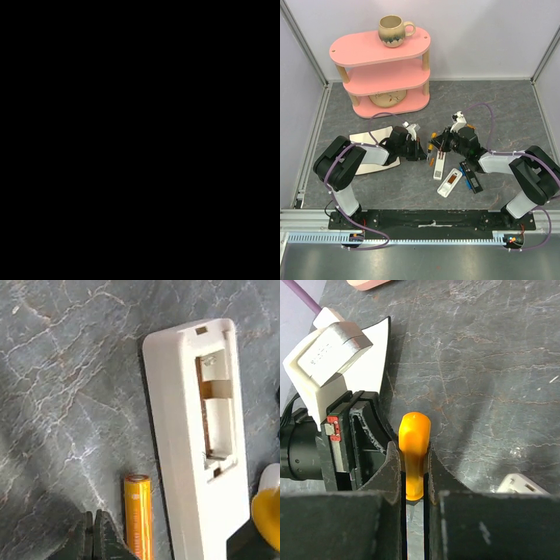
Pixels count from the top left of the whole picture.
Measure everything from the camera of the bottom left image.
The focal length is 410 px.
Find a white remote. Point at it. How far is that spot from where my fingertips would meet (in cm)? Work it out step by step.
Where the fingertips would meet: pixel (91, 523), depth: about 14.9 cm
White remote: pixel (196, 428), depth: about 15.3 cm
Ahead = object depth - fingertip depth = 15.3 - 14.9 = 0.4 cm
Right of the fingertips: about 3.9 cm
Down from the fingertips: about -3.5 cm
Straight-line distance = sqrt(ahead^2 + right^2 + down^2) = sqrt(0.4^2 + 3.9^2 + (-3.5)^2) = 5.3 cm
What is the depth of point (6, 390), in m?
0.124
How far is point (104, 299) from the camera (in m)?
0.143
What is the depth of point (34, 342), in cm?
12.8
